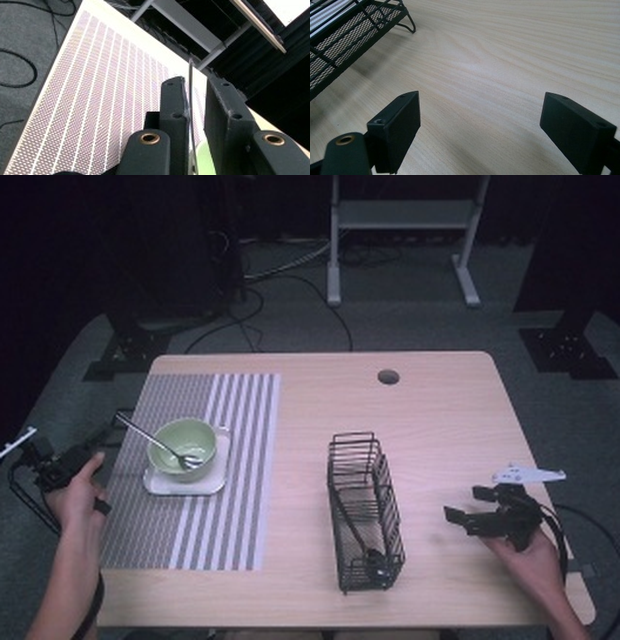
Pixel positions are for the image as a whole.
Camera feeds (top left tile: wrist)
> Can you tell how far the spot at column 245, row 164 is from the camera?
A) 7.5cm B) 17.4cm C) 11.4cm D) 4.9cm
A) 7.5cm
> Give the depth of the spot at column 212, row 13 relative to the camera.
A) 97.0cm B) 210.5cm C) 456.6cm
B) 210.5cm
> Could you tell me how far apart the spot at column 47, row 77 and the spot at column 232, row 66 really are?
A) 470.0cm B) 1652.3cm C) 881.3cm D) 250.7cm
D) 250.7cm
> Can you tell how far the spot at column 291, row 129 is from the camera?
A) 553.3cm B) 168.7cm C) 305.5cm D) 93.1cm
B) 168.7cm
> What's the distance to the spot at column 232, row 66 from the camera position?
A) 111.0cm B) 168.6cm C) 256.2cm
C) 256.2cm
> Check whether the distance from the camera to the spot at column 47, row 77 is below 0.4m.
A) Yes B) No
A) Yes
